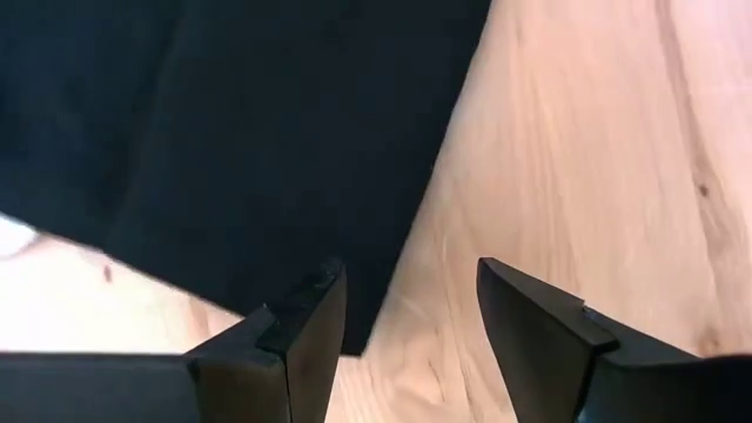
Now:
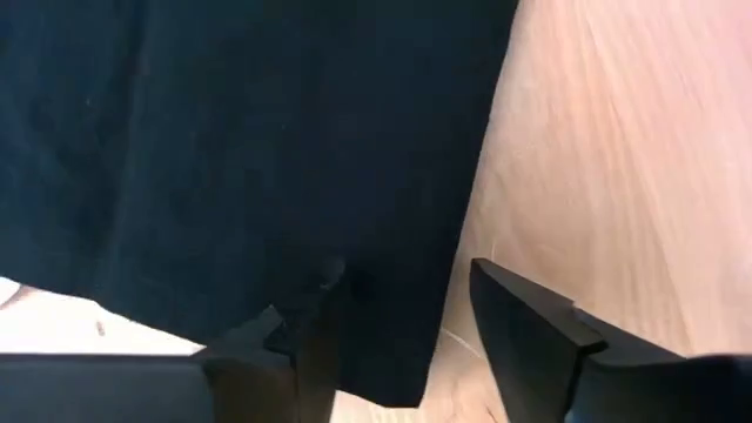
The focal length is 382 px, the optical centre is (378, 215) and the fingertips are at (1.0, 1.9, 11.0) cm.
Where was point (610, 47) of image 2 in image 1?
[546, 87]
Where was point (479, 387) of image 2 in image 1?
[424, 344]
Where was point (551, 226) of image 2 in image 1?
[491, 221]
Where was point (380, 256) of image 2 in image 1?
[354, 231]
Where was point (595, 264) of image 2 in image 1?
[521, 253]
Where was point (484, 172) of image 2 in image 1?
[444, 175]
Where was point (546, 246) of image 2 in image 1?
[487, 235]
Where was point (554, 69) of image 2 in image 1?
[502, 100]
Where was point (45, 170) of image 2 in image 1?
[77, 136]
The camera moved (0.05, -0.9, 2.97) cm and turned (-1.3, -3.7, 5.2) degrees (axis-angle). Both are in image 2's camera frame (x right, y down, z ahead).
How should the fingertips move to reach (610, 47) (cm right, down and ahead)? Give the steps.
In image 1: (546, 87)
Lens distortion: small
Corrected for the turn = (546, 87) rotated by (1.3, 3.7, -5.2) degrees = (565, 57)
Parallax in x = 565 - 610 = -45 px
Pixels from centre = 565 - 378 = 187 px
Depth = (focal length * move right - pixels from centre * move ahead) / parallax = (382 * 0.05 - 187 * 2.97) / (-45) = (19.1 - 555.39) / (-45) = -536.29 / (-45) = 11.9 cm
Right of the camera = (x - centre x) * depth / focal length = (610 - 378) * 11.9 / 382 = 7.2 cm
Down from the camera = (y - centre y) * depth / focal length = (47 - 215) * 11.9 / 382 = -5.2 cm
Offset = (right, down, depth) - fingertips = (7.2, -5.2, 11.9) - (1.0, 1.9, 11.0) = (6.2, -7.1, 0.9) cm
Between the fingers? no
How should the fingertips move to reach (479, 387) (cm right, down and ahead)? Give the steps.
In image 1: (424, 344)
Lens distortion: small
Corrected for the turn = (424, 344) rotated by (1.3, 3.7, -5.2) degrees = (460, 330)
Parallax in y = 330 - 387 = -57 px
Pixels from centre = 330 - 215 = 115 px
Depth = (focal length * move down - pixels from centre * move ahead) / parallax = (382 * (-0.9) - 115 * 2.97) / (-57) = (-343.8 - 341.55) / (-57) = -685.35 / (-57) = 12.0 cm
Right of the camera = (x - centre x) * depth / focal length = (479 - 378) * 12.0 / 382 = 3.2 cm
Down from the camera = (y - centre y) * depth / focal length = (387 - 215) * 12.0 / 382 = 5.4 cm
Offset = (right, down, depth) - fingertips = (3.2, 5.4, 12.0) - (1.0, 1.9, 11.0) = (2.2, 3.5, 1.0) cm
Between the fingers? no
